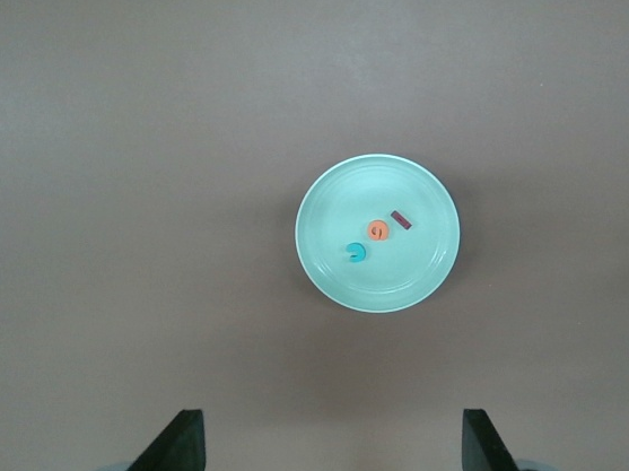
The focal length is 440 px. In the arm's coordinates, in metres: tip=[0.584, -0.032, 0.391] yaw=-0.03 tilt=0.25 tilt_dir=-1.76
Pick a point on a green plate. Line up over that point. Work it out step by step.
Green plate: at (357, 192)
Where the gripper would land: (366, 199)
Error right in the picture ≈ -0.011 m
Error up in the picture ≈ 0.009 m
Picture right, in the arm's axes = (cos(yaw), sin(yaw)) = (cos(-0.03), sin(-0.03)) = (1.000, -0.030)
Picture up, in the arm's axes = (-sin(yaw), cos(yaw)) = (0.030, 1.000)
Move = error right × picture right + error up × picture up = -0.011 × (1.000, -0.030) + 0.009 × (0.030, 1.000) = (-0.011, 0.009) m
Target = tip + move = (0.584, -0.032) + (-0.011, 0.009) = (0.573, -0.023) m
Length of the move = √((-0.011)² + 0.009²) = 0.014 m
Lined up already (within 0.02 m)? 0.014 < 0.02, so yes
